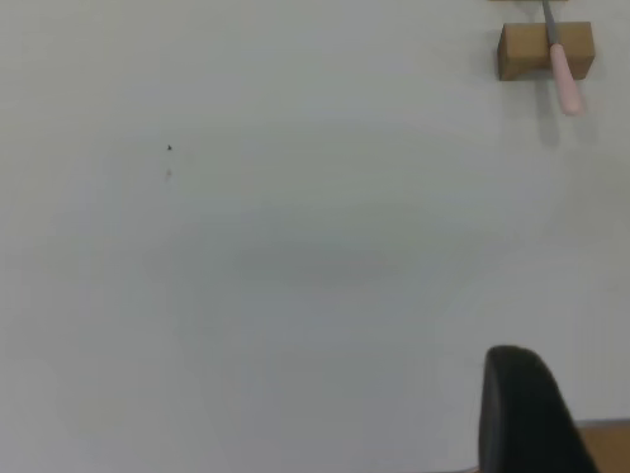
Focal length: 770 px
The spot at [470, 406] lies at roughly 468 mm from the camera.
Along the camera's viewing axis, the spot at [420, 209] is 526 mm out.
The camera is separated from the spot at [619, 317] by 486 mm.
